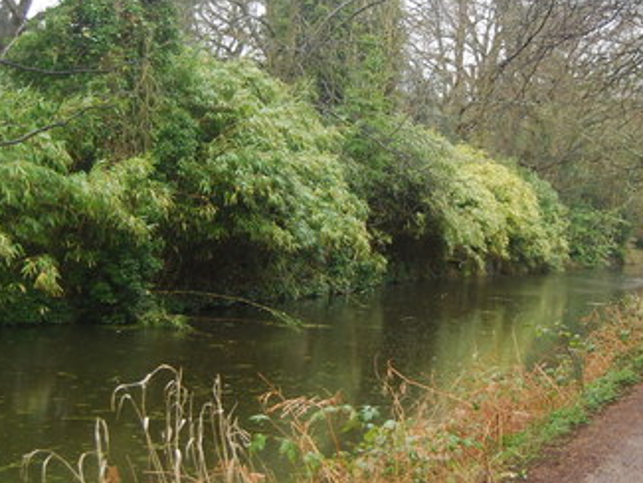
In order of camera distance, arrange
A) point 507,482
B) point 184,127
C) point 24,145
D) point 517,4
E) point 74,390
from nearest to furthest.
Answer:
point 507,482
point 517,4
point 74,390
point 24,145
point 184,127

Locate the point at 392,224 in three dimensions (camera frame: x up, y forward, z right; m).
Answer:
(0.51, 28.17, 2.13)

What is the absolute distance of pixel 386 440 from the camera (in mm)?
7079

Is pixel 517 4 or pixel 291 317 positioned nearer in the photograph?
pixel 517 4

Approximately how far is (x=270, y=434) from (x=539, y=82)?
15.9 ft

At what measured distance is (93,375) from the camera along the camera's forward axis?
12.8m

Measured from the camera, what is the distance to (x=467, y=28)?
29187mm

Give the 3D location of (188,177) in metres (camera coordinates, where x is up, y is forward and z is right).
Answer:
(1.22, 18.01, -2.50)

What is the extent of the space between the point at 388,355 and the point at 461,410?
6763 millimetres

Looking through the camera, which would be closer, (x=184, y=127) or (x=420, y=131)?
(x=184, y=127)

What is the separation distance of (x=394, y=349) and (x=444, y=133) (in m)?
15.7

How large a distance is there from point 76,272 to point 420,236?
13988 millimetres

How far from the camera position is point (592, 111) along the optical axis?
9091mm

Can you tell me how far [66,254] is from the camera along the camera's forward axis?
1671 centimetres

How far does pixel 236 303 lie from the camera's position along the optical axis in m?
20.7

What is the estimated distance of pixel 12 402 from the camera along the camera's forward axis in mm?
11045

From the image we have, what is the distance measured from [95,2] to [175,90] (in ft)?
7.24

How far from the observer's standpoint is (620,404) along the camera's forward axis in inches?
375

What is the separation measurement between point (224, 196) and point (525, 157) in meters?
24.2

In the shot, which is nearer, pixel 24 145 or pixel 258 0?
pixel 24 145

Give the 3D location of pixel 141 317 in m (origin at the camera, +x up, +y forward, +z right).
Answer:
(-1.36, 17.35, -3.23)

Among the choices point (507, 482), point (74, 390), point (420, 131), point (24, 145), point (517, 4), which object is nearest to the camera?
point (507, 482)

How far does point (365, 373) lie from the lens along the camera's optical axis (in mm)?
13557
